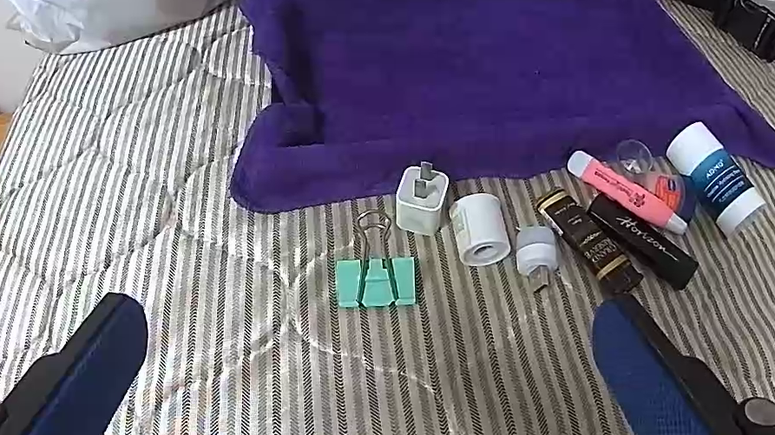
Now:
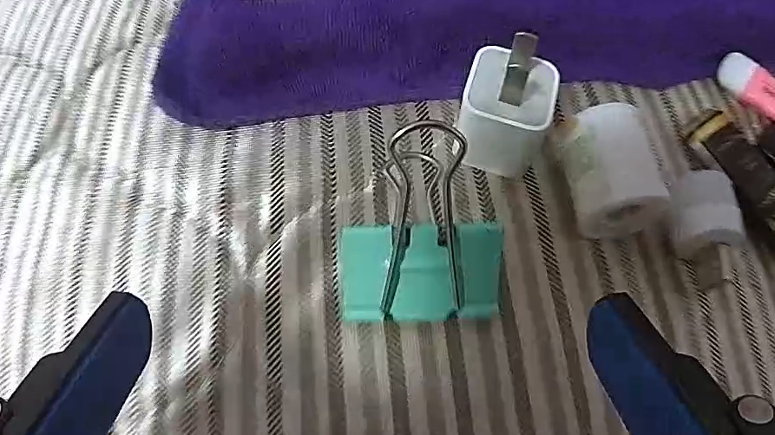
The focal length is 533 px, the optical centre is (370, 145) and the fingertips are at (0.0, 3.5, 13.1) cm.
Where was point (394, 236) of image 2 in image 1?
[361, 264]
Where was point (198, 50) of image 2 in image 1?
[256, 173]
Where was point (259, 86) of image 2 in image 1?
[291, 191]
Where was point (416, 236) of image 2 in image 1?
[372, 264]
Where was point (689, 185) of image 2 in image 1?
[524, 236]
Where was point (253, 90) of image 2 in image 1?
[288, 193]
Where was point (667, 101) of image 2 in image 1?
[529, 185]
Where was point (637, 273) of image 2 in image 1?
[497, 283]
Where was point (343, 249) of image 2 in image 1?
[338, 272]
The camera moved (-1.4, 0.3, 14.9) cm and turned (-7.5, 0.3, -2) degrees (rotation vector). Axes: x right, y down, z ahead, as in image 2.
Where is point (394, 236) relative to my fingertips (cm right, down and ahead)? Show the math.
Same point in image 1: (361, 264)
Lens distortion: small
Without the rotation = (361, 264) rotated by (7.5, -0.3, 2) degrees = (356, 192)
Shift in y = 192 - 236 = -44 px
Pixels from centre = 192 - 145 = 47 px
Depth = (focal length * move down - pixels from centre * move ahead) / shift = (533 * 0.3 - 47 * 14.9) / (-44) = (159.9 - 700.3) / (-44) = -540.4 / (-44) = 12.3 cm
Right of the camera = (x - centre x) * depth / focal length = (394 - 370) * 12.3 / 533 = 0.6 cm
Down from the camera = (y - centre y) * depth / focal length = (236 - 145) * 12.3 / 533 = 2.1 cm
From the fingertips = (right, down, depth) - fingertips = (0.6, 2.1, 12.3) - (0.0, 3.5, 13.1) = (0.6, -1.4, -0.8) cm
Would closing now pinch that exact spot? maybe
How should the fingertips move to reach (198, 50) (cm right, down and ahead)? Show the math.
Same point in image 1: (256, 173)
Lens distortion: too large to triangulate
Depth by eye: about 16.3 cm
Right of the camera: about -5.5 cm
Down from the camera: about -3.0 cm
From the fingertips = (right, down, depth) - fingertips = (-5.5, -3.0, 16.3) - (0.0, 3.5, 13.1) = (-5.5, -6.5, 3.2) cm
Would closing now pinch that exact spot? no
